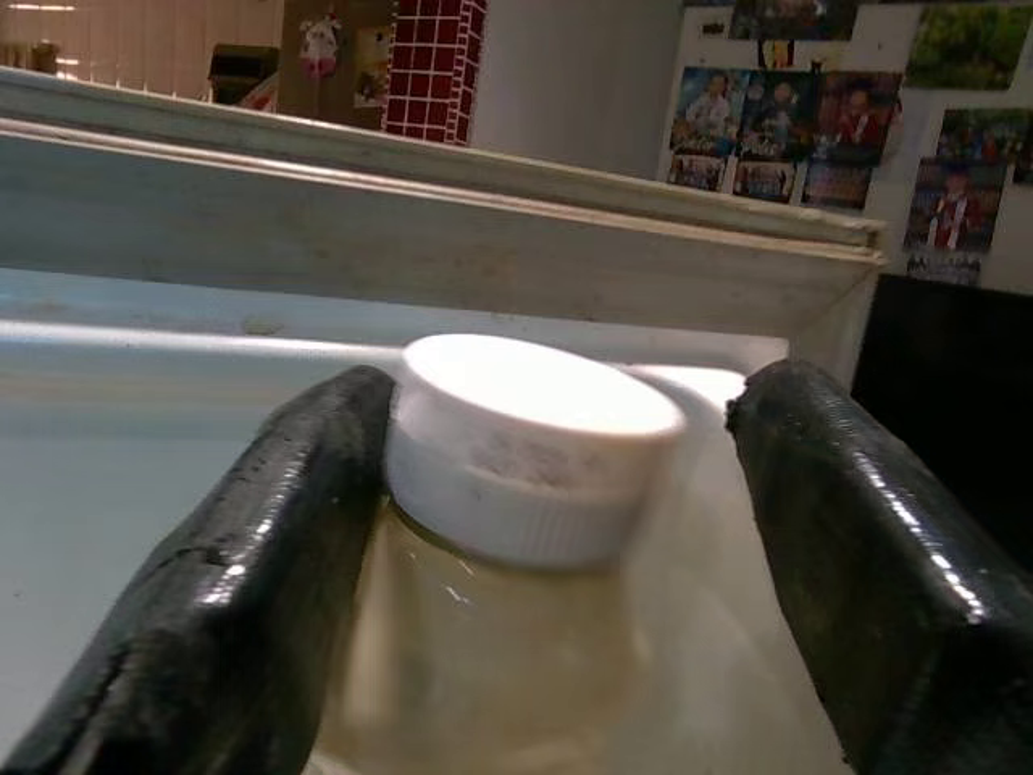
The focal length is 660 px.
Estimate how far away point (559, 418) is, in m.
0.082
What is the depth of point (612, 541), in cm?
8.4
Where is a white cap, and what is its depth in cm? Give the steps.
Location: (533, 427)
Edges: (391, 419), (646, 486)
Size in pixels = sqrt((646 - 391)^2 + (486 - 419)^2) = 264 px
Real size: about 3.4 cm
Distance from the camera = focal length * real size / size in pixels = 660 * 3.4 / 264 = 8.5 cm
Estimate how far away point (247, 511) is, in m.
0.063
